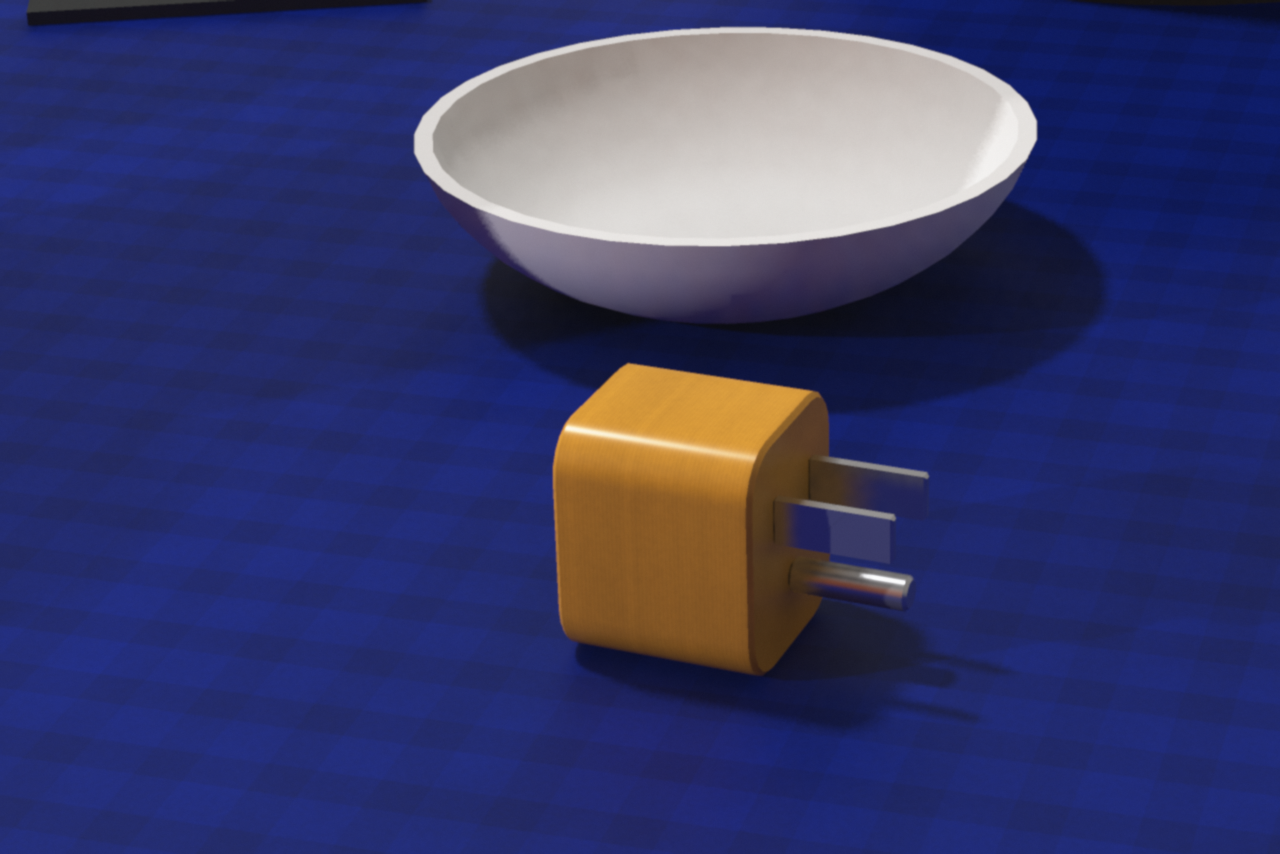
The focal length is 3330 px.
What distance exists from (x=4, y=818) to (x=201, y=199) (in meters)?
0.206

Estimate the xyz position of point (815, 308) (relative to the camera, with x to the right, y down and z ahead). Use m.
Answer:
(0.028, -0.019, 0.523)

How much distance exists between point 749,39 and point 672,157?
2.6 cm

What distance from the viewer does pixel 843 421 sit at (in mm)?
502

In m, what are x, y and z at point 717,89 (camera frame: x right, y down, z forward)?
(0.014, -0.060, 0.590)

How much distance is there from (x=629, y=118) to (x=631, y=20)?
95mm

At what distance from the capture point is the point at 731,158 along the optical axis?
0.585m

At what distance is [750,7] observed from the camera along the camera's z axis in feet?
2.235

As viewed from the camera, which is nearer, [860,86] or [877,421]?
[877,421]

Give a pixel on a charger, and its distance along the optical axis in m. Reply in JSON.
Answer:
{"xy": [716, 519], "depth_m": 0.420}

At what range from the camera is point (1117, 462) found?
48.7cm

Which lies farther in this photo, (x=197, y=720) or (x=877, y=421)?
(x=877, y=421)

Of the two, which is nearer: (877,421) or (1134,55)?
(877,421)

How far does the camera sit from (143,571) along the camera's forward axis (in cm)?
46.5

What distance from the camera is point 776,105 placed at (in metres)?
0.588

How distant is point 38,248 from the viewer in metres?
0.575

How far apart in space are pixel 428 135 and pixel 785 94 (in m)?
0.073

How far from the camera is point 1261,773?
0.408 metres
